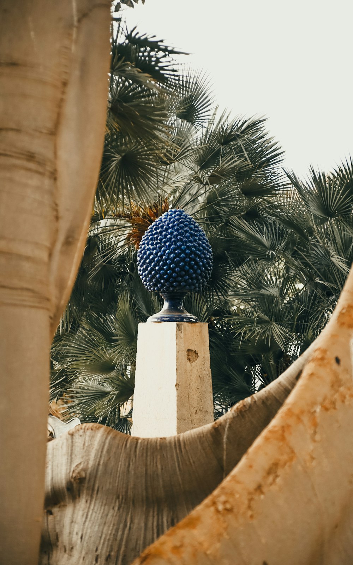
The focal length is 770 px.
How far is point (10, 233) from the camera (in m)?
1.901
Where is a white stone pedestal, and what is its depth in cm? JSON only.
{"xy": [172, 378], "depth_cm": 363.7}
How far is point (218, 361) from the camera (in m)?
5.092
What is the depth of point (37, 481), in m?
1.908
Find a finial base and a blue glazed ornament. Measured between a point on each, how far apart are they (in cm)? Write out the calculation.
Finial base: pixel (173, 309), depth ≈ 384.3 cm
Blue glazed ornament: pixel (174, 261), depth ≈ 376.2 cm
Difference in the image plane ≈ 23.7 cm
Depth difference = 384.3 - 376.2 = 8.1 cm
Total distance = √(difference in the image plane² + depth difference²) = √(23.7² + 8.1²) = 25.0 cm
